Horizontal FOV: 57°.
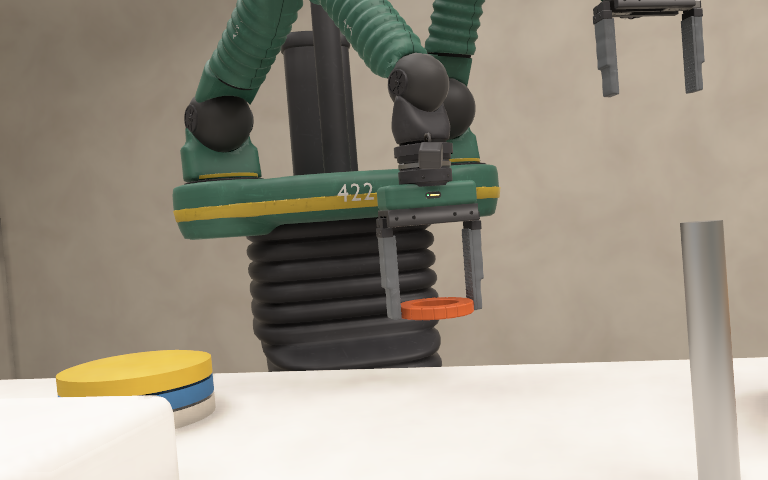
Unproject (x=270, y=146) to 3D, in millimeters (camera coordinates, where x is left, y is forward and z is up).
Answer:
(655, 4108, 540)

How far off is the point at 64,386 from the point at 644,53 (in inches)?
137.10

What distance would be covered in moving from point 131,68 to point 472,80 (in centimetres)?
206.9

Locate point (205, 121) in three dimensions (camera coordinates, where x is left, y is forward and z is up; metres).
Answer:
(0.287, 1.144, 0.191)

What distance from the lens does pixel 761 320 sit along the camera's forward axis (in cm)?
352.2

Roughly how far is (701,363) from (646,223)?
3377 millimetres

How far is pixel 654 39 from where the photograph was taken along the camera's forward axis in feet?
11.762

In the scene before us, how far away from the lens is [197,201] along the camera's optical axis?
3.670 feet

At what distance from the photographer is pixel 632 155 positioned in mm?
3634

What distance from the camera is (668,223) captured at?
11.834 ft

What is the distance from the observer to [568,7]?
3.678 metres

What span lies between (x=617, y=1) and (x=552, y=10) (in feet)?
9.805

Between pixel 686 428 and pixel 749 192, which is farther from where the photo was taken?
pixel 749 192

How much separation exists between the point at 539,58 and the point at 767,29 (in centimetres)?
108.6

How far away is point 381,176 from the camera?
1.110 meters

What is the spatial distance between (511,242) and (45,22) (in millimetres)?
3172

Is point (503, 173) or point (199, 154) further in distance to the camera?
point (503, 173)

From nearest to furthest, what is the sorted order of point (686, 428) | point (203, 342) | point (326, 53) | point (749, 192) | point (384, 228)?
1. point (686, 428)
2. point (384, 228)
3. point (326, 53)
4. point (749, 192)
5. point (203, 342)

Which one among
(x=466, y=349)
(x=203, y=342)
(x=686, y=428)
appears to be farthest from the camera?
(x=203, y=342)

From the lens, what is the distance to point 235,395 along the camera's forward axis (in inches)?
34.24

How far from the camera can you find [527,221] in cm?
377.6

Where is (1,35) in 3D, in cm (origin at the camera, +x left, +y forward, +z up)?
(242.8, 451.5, 129.8)
